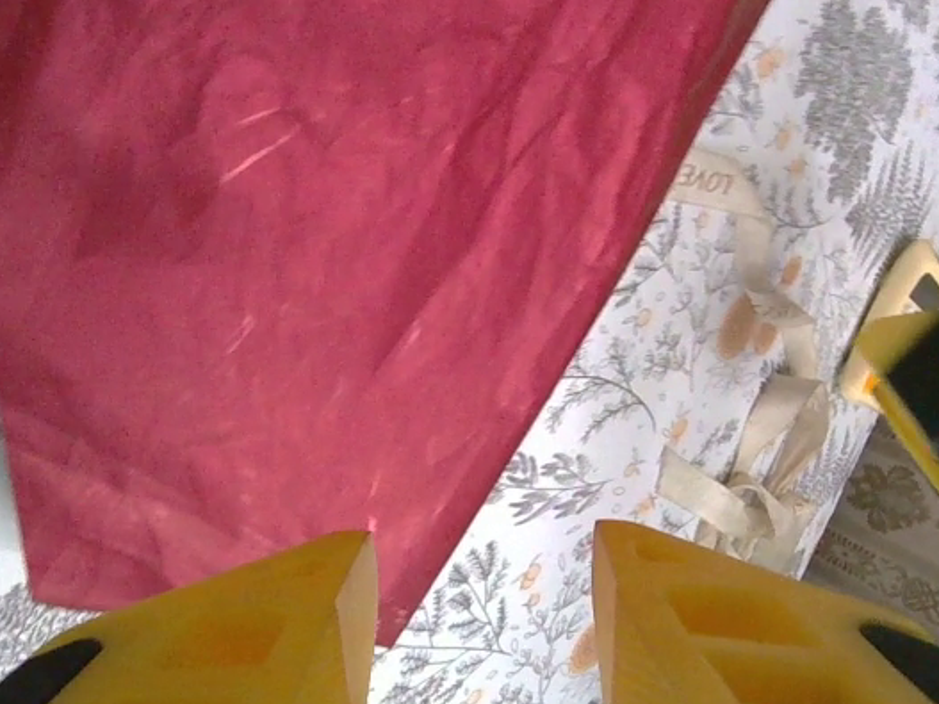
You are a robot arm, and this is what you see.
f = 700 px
In the direction the gripper is pointing, how far off is the strip located at x=720, y=182 in inches? Reply in plain English. Measured along the approach axis, the fingertips are short of the strip located at x=720, y=182 by 9.9 inches.
left shift needed to align gripper with the strip located at x=720, y=182? nope
